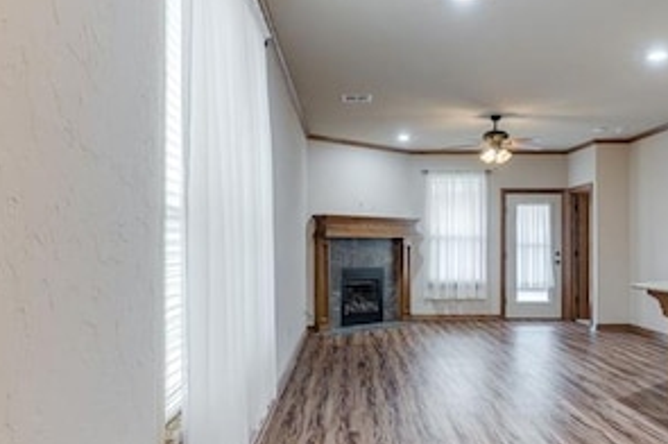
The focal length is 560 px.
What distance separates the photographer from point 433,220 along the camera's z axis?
8796 mm

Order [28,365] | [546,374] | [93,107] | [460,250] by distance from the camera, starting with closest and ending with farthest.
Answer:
[28,365] → [93,107] → [546,374] → [460,250]

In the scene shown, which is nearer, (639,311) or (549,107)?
(549,107)

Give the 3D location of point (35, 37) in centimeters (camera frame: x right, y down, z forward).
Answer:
(-54, -33, 103)

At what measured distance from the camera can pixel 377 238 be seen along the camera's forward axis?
8227mm

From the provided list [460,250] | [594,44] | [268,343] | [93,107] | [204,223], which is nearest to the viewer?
[93,107]

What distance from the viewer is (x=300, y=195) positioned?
6.37 metres

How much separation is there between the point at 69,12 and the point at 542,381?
4745 millimetres

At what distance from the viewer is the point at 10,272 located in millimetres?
958

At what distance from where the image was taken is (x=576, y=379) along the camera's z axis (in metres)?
4.91

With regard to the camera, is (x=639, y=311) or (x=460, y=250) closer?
(x=639, y=311)

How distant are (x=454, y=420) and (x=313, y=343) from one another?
309 cm

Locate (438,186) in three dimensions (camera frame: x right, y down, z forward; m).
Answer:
(1.68, -0.56, 8.85)

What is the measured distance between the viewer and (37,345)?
104 cm

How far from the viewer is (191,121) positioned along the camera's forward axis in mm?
1845

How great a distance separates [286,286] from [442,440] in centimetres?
209

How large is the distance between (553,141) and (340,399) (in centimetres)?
535

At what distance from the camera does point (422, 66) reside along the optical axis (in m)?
4.61

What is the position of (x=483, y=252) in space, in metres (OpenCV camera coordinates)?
(2.39, 0.48, 8.81)

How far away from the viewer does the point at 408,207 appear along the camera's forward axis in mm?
8729

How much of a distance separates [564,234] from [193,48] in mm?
8135

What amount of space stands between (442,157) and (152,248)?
763 cm

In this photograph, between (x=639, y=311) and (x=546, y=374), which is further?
(x=639, y=311)
